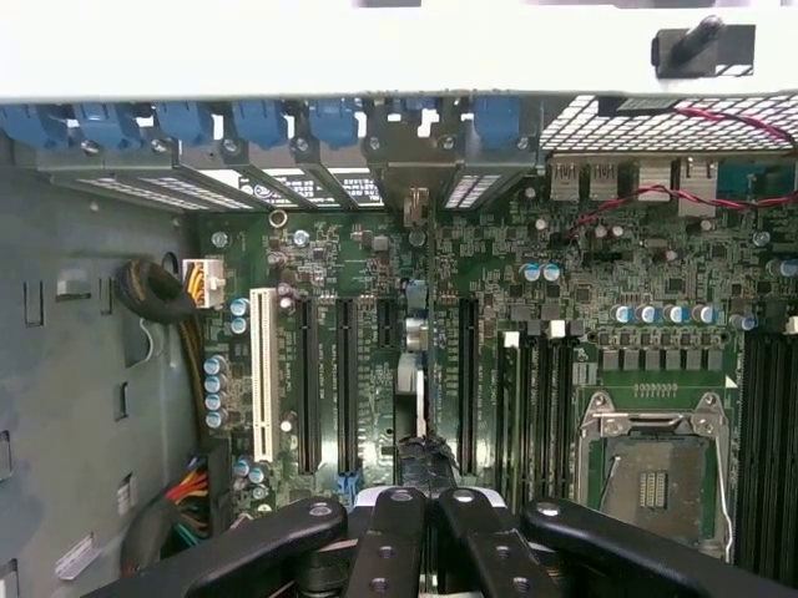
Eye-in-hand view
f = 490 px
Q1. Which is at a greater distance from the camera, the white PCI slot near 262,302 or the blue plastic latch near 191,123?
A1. white PCI slot

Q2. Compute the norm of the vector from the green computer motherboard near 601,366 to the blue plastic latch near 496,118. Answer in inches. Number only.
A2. 6.5

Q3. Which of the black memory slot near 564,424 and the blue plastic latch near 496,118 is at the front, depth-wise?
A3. blue plastic latch

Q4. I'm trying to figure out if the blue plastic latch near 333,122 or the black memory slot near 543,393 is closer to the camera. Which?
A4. blue plastic latch

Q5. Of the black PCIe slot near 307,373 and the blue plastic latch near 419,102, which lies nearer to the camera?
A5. blue plastic latch

